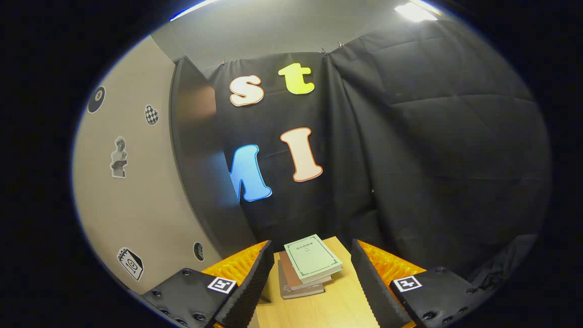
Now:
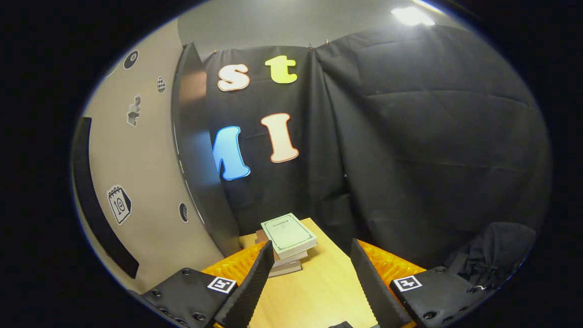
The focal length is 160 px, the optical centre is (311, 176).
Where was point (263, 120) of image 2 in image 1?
[282, 137]
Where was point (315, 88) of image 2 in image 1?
[335, 97]
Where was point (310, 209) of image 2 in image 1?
[336, 228]
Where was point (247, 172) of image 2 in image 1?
[268, 192]
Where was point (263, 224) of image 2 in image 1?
[286, 246]
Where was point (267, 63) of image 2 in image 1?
[280, 73]
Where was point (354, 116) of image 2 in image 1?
[380, 127]
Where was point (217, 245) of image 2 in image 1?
hidden
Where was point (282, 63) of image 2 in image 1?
[296, 72]
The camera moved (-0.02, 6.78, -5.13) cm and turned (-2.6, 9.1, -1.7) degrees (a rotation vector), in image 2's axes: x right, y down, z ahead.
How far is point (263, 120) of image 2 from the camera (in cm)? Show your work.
Same point in image 1: (282, 137)
Lens distortion: too large to triangulate
Estimated depth ≈ 79.0 cm
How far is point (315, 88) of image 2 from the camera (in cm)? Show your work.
Same point in image 1: (335, 97)
Lens distortion: too large to triangulate
Estimated depth ≈ 83.7 cm
